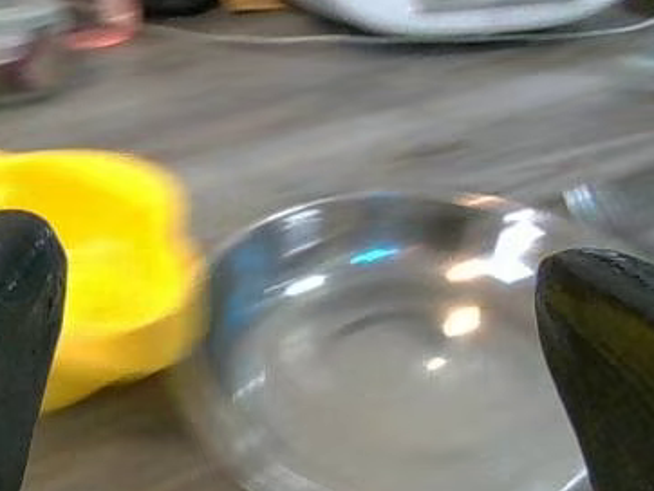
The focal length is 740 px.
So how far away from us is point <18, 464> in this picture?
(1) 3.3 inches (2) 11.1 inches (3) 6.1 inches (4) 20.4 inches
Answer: (1) 3.3 inches
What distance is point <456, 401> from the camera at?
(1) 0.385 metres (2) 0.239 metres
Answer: (2) 0.239 metres
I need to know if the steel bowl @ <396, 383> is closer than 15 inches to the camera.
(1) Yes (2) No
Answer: (1) Yes
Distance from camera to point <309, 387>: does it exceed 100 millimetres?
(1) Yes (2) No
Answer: (1) Yes
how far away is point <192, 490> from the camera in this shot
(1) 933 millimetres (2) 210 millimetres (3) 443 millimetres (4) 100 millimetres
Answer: (2) 210 millimetres
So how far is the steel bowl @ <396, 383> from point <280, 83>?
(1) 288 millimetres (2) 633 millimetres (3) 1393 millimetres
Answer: (1) 288 millimetres
